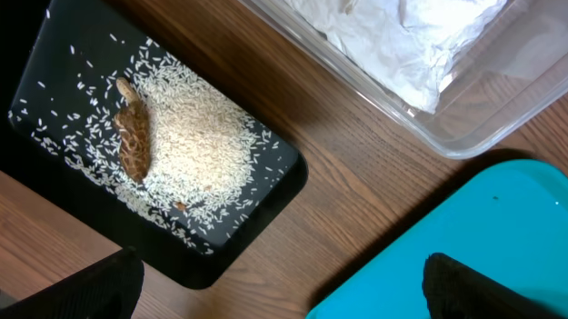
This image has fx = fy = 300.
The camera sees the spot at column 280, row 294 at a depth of 0.338 m.
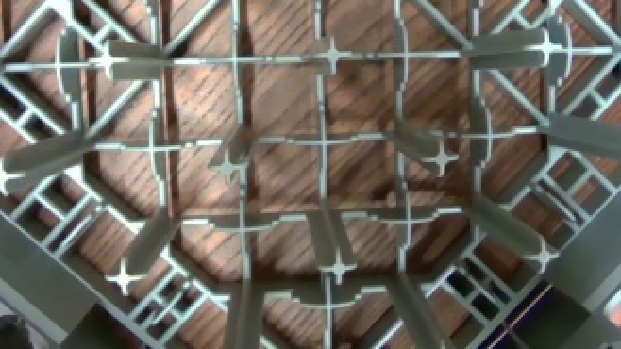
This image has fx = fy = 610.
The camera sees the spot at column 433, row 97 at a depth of 0.295 m.
